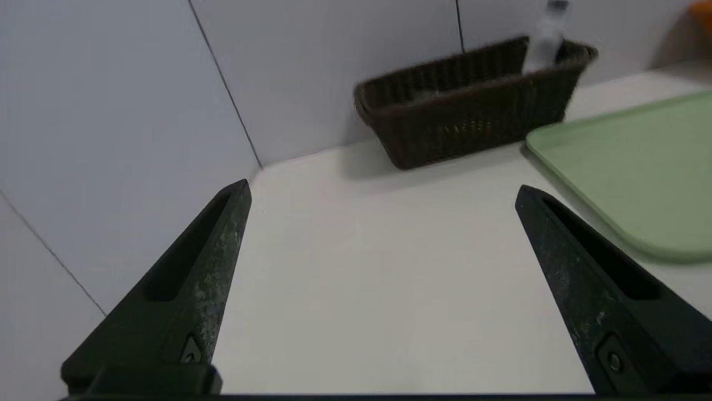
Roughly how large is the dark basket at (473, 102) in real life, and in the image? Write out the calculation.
Physical span ≈ 25.4 cm
Edges: (372, 129), (584, 70)
Span in the image = √((584 - 372)² + (129 - 70)²) = 220 px
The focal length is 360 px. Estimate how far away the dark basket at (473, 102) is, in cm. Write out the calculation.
Distance = focal length × physical span / span in the image = 360 × 25.4 / 220 = 41.6 cm
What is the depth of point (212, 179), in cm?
53.9
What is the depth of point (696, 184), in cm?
31.0
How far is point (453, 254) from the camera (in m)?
0.327
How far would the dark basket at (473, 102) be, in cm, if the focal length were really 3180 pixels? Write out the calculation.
Distance = focal length × physical span / span in the image = 3180 × 25.4 / 220 = 367.1 cm
